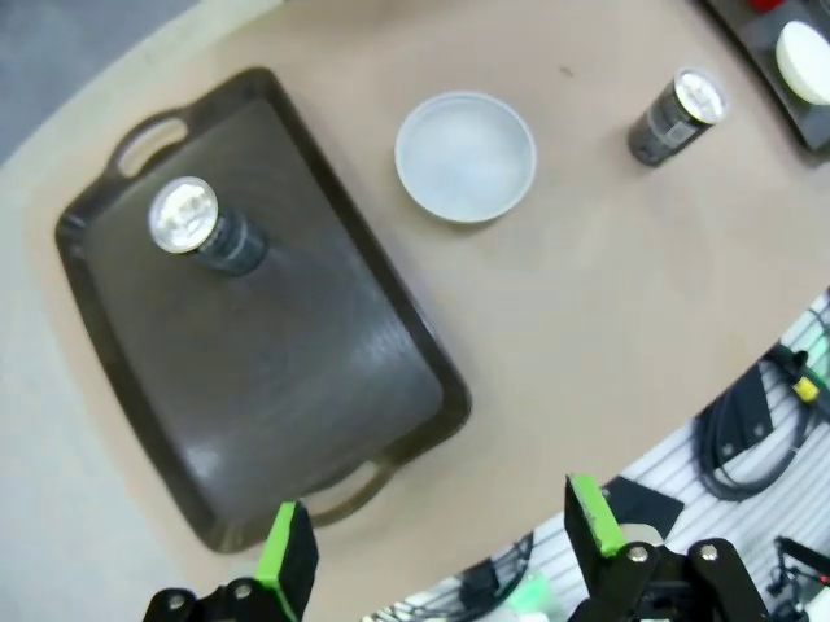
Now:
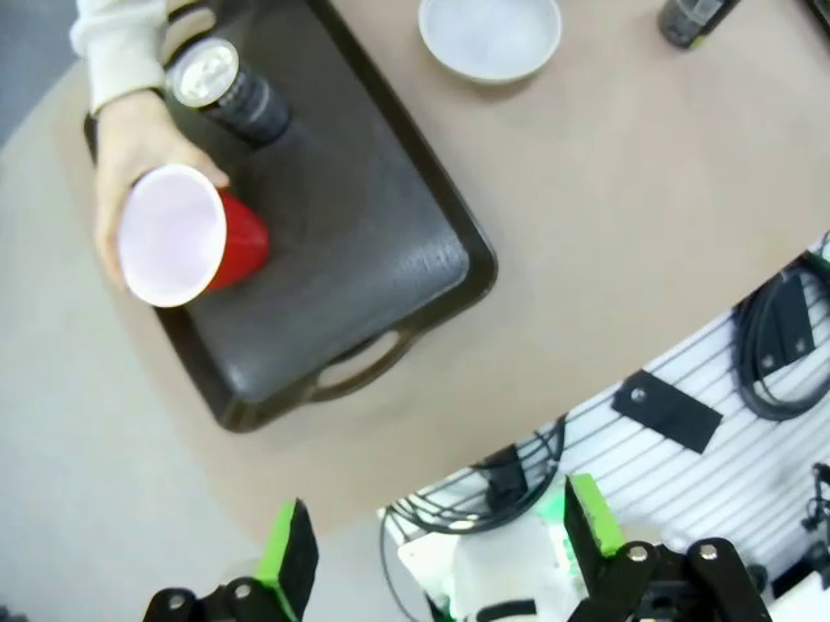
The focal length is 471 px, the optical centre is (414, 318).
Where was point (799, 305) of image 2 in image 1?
[758, 391]
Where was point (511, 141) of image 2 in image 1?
[484, 275]
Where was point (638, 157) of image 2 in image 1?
[606, 284]
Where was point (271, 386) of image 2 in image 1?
[253, 510]
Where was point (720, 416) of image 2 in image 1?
[682, 503]
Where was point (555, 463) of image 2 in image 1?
[525, 561]
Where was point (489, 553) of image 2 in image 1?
out of view
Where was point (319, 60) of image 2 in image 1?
[294, 185]
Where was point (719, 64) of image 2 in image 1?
[686, 179]
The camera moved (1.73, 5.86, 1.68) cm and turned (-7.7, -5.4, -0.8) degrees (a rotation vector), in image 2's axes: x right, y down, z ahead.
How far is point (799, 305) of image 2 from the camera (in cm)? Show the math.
In image 1: (758, 391)
Lens distortion: too large to triangulate
Depth by eye: about 46.7 cm
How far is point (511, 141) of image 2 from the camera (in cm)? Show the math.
In image 1: (484, 275)
Lens distortion: too large to triangulate
Depth by eye: about 36.9 cm
